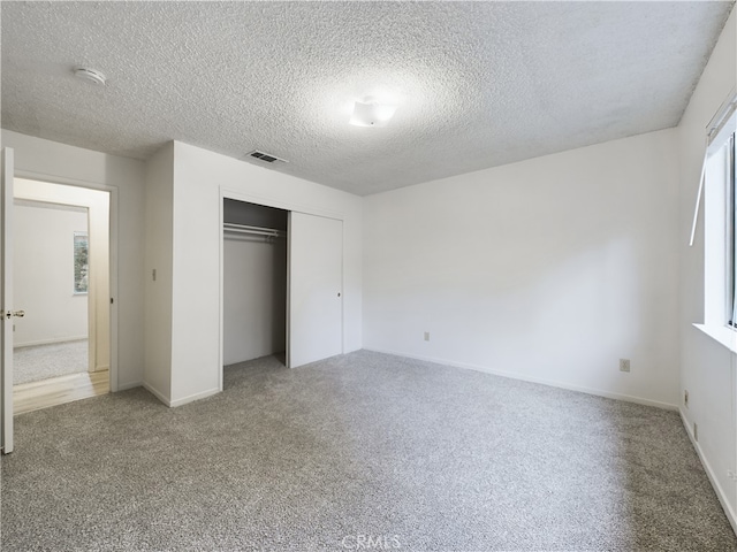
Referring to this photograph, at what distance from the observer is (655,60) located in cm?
176

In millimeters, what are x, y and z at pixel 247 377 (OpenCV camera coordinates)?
(-1357, 1138, 3502)

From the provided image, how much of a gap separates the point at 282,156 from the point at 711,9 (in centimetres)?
302

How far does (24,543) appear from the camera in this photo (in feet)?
4.34

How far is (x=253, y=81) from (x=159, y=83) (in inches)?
23.4

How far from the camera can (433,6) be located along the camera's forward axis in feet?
4.58

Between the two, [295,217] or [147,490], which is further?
[295,217]

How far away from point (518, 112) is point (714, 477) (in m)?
2.48

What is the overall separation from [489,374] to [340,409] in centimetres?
186

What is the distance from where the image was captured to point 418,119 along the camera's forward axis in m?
2.42

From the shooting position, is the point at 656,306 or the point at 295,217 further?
the point at 295,217

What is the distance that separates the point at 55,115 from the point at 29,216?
376cm

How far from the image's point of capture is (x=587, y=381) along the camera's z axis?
3000 millimetres

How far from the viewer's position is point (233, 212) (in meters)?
4.24

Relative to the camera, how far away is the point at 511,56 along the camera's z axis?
5.65 ft

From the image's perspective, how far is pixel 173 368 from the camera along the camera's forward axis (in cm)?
278

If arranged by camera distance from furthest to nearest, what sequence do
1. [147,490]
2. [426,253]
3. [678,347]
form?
[426,253], [678,347], [147,490]

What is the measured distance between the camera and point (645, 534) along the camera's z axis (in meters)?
1.37

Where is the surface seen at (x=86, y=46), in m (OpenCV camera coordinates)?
(-1.46, -1.19, 1.63)

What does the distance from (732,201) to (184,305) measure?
402 cm

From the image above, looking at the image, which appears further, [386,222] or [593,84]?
[386,222]

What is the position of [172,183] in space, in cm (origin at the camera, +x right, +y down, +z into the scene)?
(-176, -83, 281)

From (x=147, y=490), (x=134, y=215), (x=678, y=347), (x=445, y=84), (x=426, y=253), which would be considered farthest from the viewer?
(x=426, y=253)
